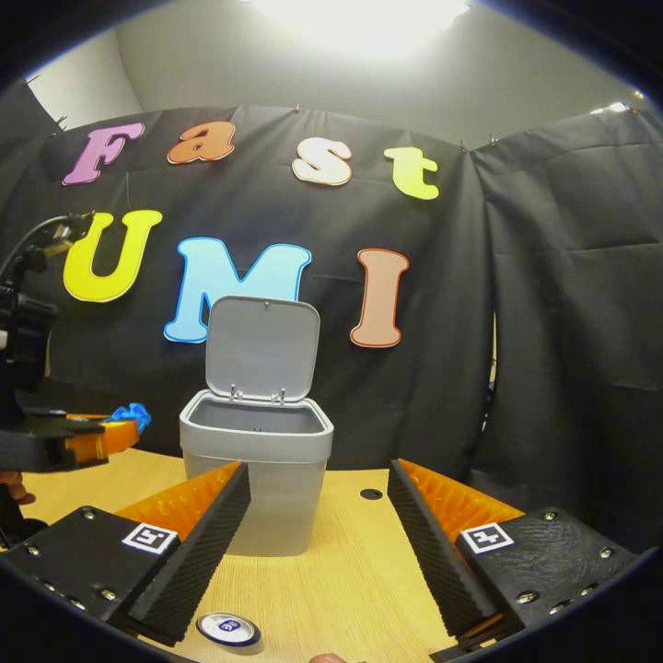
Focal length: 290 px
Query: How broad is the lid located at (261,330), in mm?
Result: I'd estimate 192mm.
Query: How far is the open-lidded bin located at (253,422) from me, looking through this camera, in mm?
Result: Roughly 515mm.
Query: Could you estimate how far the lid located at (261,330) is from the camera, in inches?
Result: Approximately 19.2in.
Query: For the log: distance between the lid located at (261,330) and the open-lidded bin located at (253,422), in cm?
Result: Best guess: 19.5cm.
